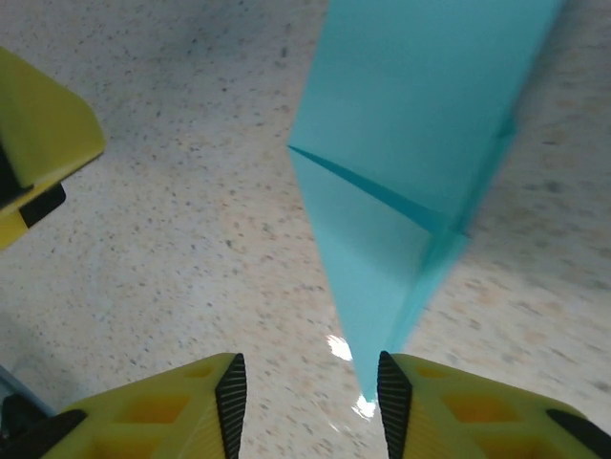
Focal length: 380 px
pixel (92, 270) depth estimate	277 mm
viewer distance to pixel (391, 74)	163 mm
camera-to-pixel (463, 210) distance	152 mm
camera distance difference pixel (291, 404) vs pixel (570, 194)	63 mm
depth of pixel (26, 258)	323 mm
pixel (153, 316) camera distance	247 mm
